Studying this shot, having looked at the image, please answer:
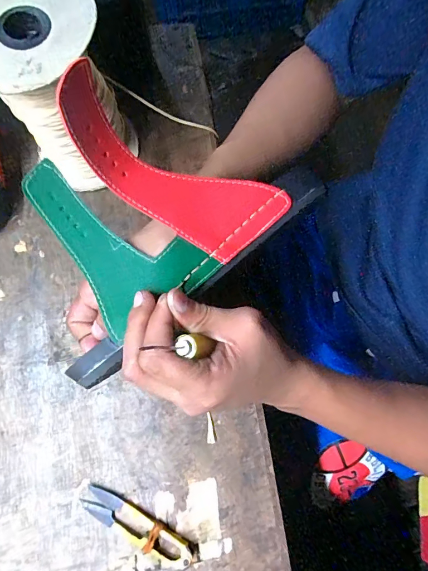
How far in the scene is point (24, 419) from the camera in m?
0.32

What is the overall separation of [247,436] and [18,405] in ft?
0.68

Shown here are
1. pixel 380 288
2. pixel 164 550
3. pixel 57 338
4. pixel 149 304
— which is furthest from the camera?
pixel 380 288

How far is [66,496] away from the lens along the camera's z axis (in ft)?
1.00

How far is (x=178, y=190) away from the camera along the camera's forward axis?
0.834 ft

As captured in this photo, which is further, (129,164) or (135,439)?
(135,439)

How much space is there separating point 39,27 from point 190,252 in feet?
0.62

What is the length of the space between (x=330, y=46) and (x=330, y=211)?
15.4cm

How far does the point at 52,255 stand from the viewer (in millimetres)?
355

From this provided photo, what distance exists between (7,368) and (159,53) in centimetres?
35.1

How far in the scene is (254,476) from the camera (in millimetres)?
310

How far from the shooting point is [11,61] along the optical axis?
24.2 centimetres

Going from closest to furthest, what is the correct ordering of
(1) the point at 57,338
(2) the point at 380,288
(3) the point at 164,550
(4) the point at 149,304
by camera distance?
(4) the point at 149,304
(3) the point at 164,550
(1) the point at 57,338
(2) the point at 380,288

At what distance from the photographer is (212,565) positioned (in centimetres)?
29.4

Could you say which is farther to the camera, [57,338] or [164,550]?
[57,338]

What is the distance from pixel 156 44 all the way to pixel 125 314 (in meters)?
0.30

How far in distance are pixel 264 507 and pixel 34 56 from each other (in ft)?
1.27

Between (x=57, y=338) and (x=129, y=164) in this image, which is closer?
(x=129, y=164)

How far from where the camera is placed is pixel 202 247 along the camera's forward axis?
10.09 inches

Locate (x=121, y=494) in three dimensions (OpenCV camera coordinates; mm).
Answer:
(-79, 179, 306)

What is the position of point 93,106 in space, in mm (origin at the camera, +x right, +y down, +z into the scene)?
(-69, -103, 206)

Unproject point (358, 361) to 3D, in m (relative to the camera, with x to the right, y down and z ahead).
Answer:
(0.179, 0.094, 0.444)

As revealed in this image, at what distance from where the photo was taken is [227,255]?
0.862 ft
